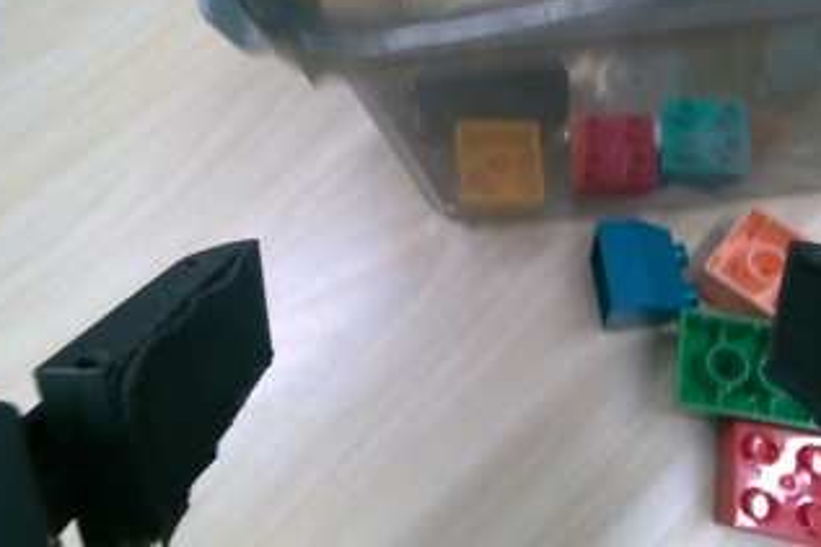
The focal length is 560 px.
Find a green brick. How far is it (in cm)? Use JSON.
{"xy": [723, 387], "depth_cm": 18.0}
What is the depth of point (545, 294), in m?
0.221
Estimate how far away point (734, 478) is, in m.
0.173
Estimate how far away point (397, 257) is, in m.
0.234
